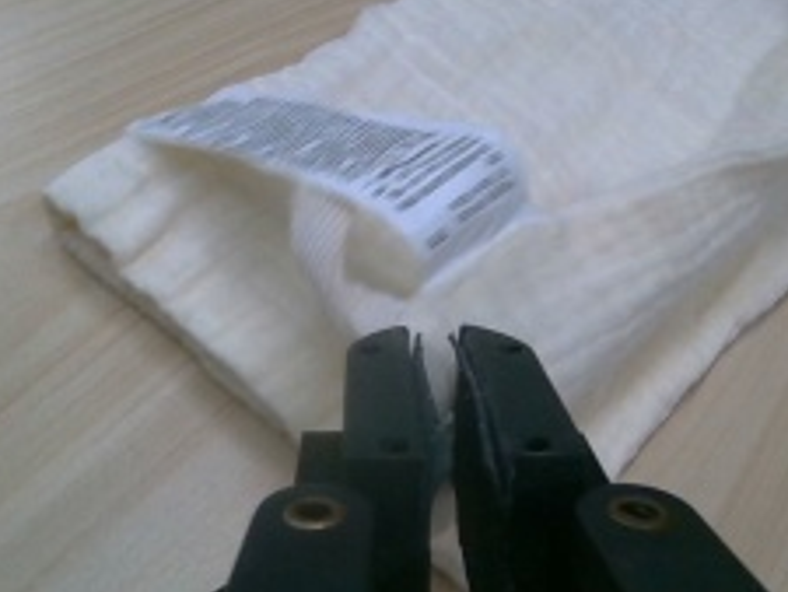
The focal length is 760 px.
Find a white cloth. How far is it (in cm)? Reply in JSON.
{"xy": [712, 106], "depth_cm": 21.9}
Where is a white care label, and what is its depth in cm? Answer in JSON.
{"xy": [425, 173], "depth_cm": 11.8}
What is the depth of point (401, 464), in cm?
7.4
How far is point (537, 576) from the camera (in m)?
0.075
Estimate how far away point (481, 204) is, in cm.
11.5
